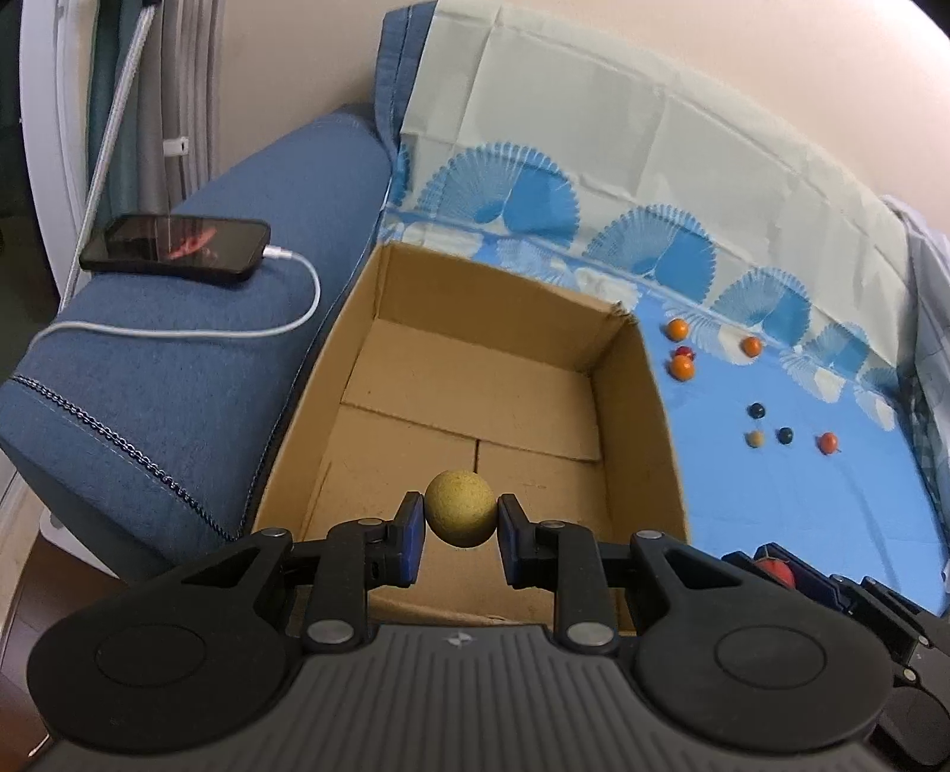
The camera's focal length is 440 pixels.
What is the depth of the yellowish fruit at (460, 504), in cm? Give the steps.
Actual size ~ 2.5 cm
Edges: (460, 470), (460, 547)
Apparent size = 547 - 470 = 77 px
Distance from the camera = focal length * actual size / apparent size = 440 * 2.5 / 77 = 14.3 cm
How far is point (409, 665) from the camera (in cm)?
5.3
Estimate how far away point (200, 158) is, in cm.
74.4
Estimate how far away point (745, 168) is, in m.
0.599
